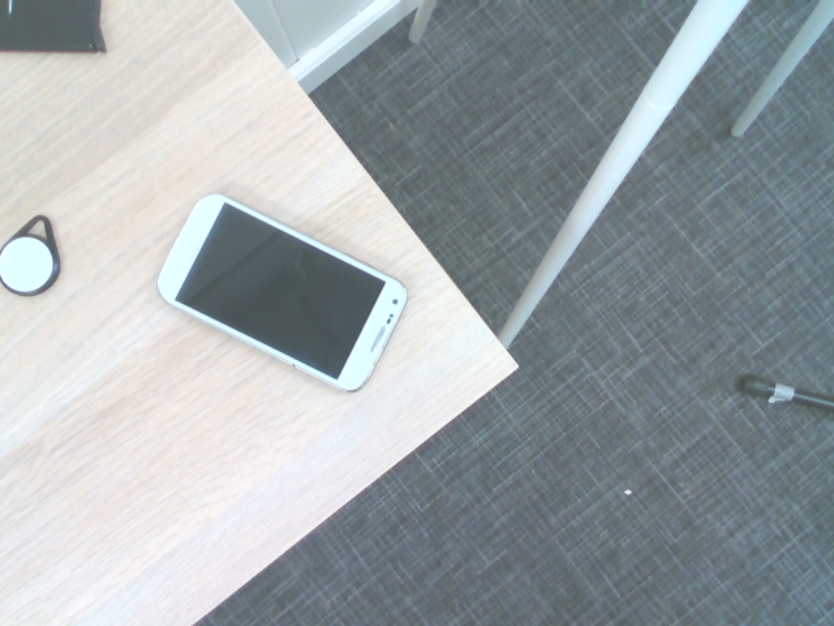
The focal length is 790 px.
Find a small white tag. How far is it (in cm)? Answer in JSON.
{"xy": [28, 257], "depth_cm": 43.9}
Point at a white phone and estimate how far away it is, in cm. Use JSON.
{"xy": [280, 291], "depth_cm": 43.4}
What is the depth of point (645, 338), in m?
1.149
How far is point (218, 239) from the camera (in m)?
0.435
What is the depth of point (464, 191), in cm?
117.3
